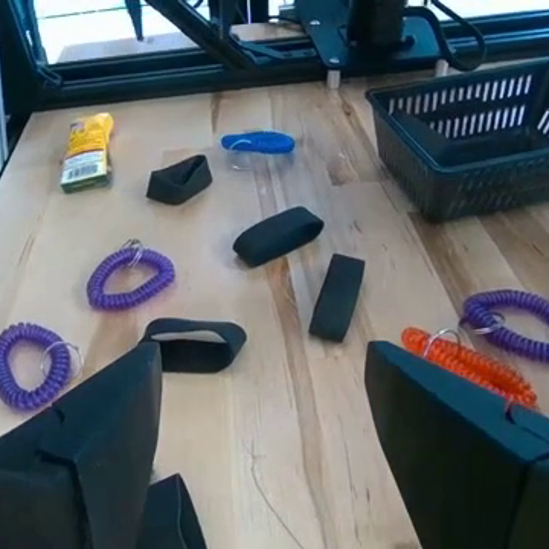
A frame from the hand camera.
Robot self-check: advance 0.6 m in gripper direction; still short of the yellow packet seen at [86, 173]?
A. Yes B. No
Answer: B.
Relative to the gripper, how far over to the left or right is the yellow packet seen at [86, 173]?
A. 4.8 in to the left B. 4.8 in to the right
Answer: A.
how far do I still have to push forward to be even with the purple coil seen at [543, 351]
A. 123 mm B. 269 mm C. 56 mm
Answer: A.
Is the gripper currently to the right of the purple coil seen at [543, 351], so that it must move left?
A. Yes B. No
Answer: B.
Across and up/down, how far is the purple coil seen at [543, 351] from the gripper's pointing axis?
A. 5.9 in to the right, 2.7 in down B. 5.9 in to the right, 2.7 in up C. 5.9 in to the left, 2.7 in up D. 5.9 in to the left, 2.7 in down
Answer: A.
